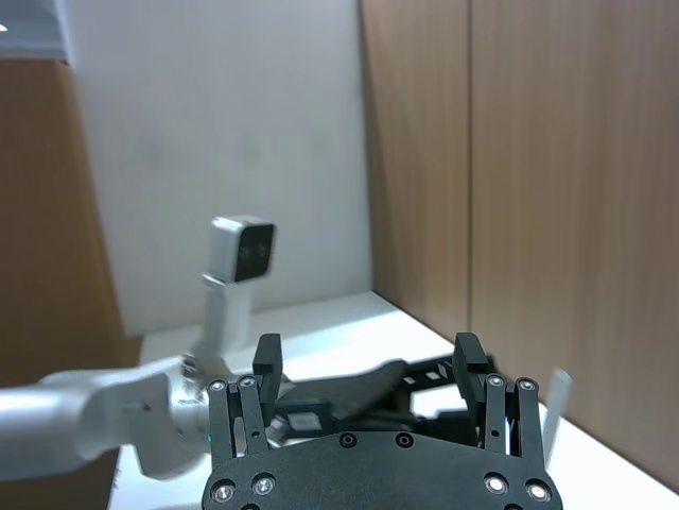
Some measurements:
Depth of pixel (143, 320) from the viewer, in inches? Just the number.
32.0
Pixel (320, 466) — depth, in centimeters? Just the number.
10.4
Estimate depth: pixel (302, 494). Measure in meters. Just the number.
0.097
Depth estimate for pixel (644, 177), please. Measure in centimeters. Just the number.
36.9
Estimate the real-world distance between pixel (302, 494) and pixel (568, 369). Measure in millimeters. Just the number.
482
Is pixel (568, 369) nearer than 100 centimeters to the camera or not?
Yes.
